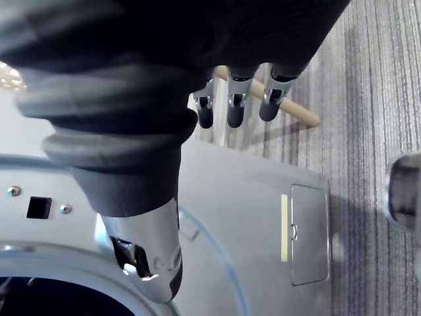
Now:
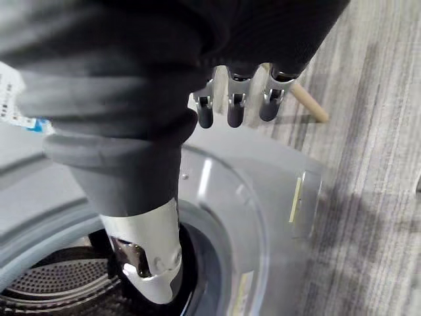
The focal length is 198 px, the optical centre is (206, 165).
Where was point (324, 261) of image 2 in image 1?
[358, 315]
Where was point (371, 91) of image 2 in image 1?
[362, 77]
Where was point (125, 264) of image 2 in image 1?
on the gripper
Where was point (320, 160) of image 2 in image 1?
[321, 172]
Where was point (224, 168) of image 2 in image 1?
hidden
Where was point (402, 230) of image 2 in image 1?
out of view
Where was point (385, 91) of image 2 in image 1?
[379, 72]
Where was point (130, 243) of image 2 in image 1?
on the gripper
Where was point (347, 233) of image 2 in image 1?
[382, 268]
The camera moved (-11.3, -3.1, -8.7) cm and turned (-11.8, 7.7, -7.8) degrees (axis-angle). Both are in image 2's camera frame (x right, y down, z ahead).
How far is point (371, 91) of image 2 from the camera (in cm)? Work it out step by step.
In image 1: (362, 77)
Lens distortion: small
With the camera's turn undone = (362, 77) rotated by (11.8, -7.7, 7.8) degrees = (349, 56)
Parallax in y = 56 − 91 = -35 px
Pixels from centre = 56 − 165 = -109 px
Depth = (focal length × move down − pixels from centre × move ahead) / parallax = (198 × (-3.1) − (-109) × (-8.7)) / (-35) = (-613.8 − 948.3) / (-35) = -1562.1 / (-35) = 44.6 cm
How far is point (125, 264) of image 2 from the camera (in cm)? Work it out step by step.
In image 1: it moves with the camera, so can't triangulate
Depth by eye ≈ 7.9 cm
